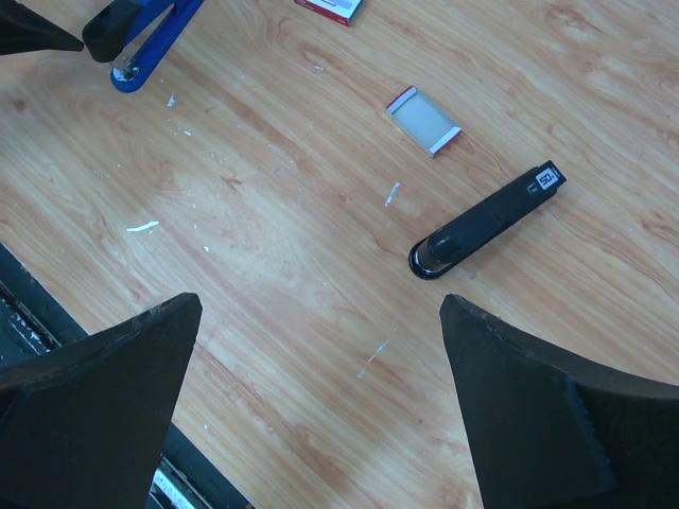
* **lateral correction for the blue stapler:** left
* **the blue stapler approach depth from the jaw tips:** 0.34m
